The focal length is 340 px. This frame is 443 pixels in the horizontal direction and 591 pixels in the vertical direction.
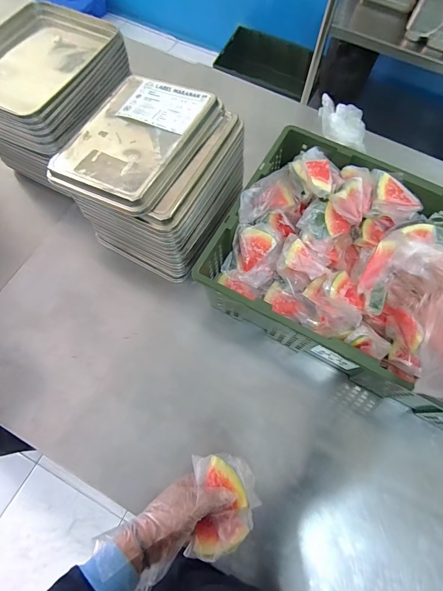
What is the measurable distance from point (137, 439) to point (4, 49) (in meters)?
0.830

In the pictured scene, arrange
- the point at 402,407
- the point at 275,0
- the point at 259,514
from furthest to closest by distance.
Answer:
the point at 275,0, the point at 402,407, the point at 259,514

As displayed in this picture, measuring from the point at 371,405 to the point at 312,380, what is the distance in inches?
4.57

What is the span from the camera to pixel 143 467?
590 mm

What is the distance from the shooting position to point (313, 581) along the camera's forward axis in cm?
54.2

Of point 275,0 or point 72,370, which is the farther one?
point 275,0

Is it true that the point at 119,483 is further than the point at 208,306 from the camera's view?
No

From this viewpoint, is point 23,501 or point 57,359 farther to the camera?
point 23,501

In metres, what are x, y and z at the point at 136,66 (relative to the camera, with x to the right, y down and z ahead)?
(-0.249, -0.671, 0.995)

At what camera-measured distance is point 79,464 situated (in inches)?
23.01

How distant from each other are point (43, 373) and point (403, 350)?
0.671 meters

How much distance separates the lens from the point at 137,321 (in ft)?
2.279

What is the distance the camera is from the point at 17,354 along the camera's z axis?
65.7 cm

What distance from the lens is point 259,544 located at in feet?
1.845

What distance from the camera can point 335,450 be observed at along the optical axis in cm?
61.1

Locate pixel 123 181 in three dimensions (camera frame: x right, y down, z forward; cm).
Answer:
(-16.1, -18.6, 55.5)

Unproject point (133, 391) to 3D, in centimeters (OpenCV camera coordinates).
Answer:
(-16.7, 18.2, 64.5)

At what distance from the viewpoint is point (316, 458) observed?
60.7 centimetres

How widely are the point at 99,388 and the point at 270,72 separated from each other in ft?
6.711

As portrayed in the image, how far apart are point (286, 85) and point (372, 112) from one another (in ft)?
1.705

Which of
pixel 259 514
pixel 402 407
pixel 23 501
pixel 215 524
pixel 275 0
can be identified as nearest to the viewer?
pixel 215 524

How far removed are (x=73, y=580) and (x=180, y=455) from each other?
238 millimetres

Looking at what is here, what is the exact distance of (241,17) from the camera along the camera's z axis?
2.176 metres
